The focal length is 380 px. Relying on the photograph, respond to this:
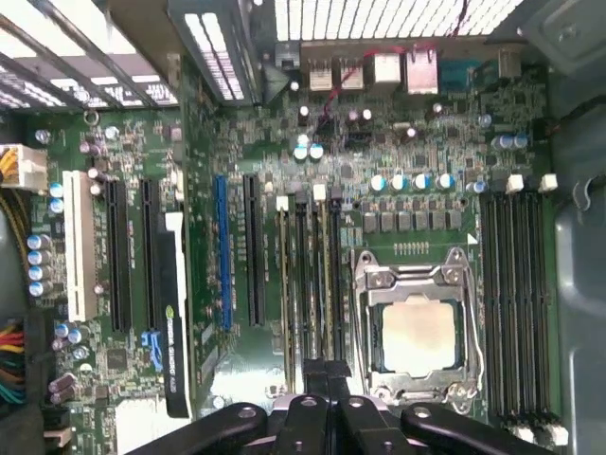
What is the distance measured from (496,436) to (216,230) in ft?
0.52

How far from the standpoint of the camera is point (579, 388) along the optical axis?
220 millimetres

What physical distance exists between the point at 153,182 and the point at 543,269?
0.24 metres

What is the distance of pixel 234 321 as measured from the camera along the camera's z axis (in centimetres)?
22.9

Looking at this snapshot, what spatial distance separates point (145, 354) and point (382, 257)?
0.511 ft

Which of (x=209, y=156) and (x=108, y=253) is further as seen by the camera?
(x=108, y=253)

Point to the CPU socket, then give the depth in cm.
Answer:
(416, 331), 22.3 cm

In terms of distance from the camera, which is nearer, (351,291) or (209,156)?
(209,156)

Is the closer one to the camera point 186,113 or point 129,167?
point 186,113

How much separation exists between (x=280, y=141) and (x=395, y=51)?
0.08 m

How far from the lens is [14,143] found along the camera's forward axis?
0.716 feet

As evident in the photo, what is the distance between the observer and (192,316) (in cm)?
15.8

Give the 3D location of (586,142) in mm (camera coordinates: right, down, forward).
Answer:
(157, -50, 205)

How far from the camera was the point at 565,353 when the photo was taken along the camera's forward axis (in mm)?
227

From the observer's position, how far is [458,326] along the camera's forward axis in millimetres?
227

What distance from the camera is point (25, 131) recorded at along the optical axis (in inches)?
8.87

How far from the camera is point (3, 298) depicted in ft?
0.68

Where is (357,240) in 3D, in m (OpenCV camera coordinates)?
(0.033, 0.005, 0.229)
